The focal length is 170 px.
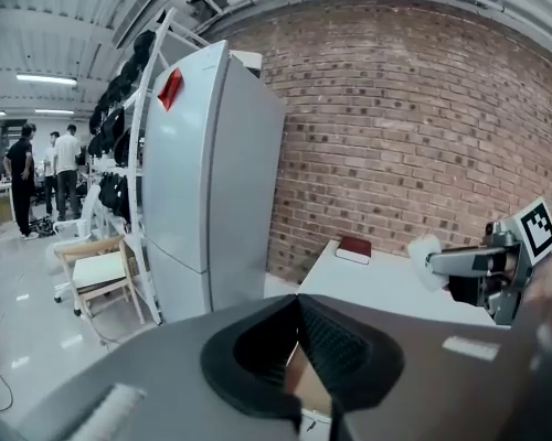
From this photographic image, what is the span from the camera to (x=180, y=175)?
1.850ft

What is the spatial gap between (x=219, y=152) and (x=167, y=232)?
41.7cm

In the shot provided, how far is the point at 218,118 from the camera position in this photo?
509 mm

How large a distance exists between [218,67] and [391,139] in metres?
0.854

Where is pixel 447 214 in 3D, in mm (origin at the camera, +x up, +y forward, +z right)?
(24, 615, 903)

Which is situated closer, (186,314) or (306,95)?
(186,314)

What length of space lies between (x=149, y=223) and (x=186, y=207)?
1.245 feet

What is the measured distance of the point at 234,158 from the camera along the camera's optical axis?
0.639 metres

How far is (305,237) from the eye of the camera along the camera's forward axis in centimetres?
104.2

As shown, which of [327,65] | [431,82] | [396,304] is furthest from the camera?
[327,65]

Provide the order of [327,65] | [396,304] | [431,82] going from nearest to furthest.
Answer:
[396,304] → [431,82] → [327,65]

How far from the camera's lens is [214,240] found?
25.91 inches

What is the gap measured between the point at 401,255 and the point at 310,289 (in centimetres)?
64.6

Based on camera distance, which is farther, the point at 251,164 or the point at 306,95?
the point at 306,95

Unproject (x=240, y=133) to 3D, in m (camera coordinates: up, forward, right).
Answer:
(0.349, 0.626, -0.151)

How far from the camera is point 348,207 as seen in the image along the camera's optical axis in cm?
87.8

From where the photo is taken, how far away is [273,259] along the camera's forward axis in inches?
47.09

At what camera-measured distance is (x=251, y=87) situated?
58.2 cm

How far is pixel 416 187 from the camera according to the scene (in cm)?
67.9

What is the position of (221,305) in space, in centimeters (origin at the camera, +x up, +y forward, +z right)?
(-42.6, 77.8, -27.9)

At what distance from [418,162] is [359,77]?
596 millimetres

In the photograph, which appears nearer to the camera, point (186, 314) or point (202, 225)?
point (202, 225)

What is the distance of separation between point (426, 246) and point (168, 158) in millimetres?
805
